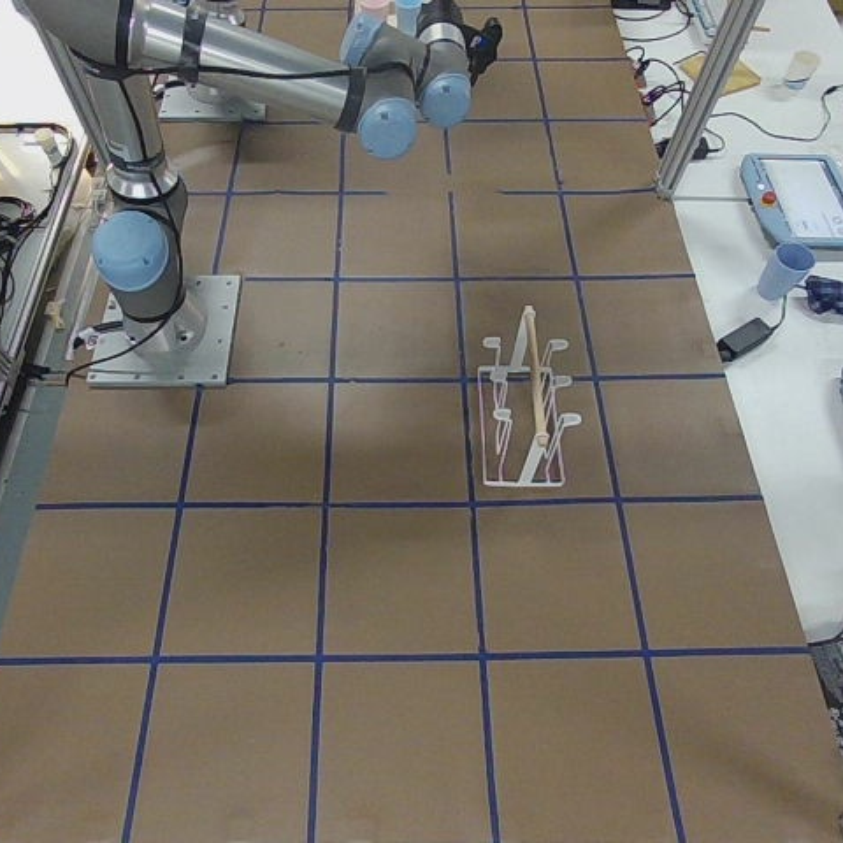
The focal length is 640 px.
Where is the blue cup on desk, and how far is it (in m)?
(791, 262), 1.307 m
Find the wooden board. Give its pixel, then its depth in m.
(743, 76), 1.723 m
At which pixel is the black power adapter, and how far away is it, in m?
(727, 346), 1.274 m
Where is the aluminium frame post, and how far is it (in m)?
(736, 36), 1.098 m
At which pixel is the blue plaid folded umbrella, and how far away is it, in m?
(826, 295), 1.329 m
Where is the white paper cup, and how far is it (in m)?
(799, 69), 1.674 m
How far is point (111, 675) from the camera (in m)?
0.934
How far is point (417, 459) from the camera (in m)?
1.103
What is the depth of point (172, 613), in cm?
97.9
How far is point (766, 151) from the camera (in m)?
1.564
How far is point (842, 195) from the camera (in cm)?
147.6
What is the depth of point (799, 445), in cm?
119.5
